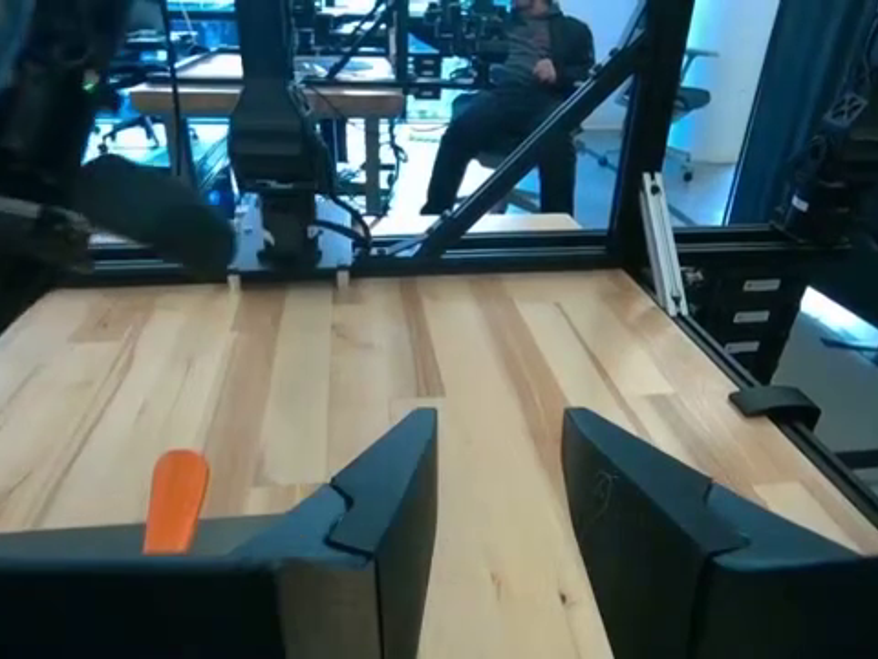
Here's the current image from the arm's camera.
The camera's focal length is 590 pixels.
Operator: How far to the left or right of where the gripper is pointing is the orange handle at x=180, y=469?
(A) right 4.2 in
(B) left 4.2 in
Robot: B
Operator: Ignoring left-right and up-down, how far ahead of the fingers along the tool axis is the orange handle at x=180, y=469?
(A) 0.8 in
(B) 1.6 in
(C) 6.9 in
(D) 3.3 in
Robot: D
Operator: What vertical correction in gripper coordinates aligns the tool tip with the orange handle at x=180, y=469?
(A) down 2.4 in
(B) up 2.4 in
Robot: A
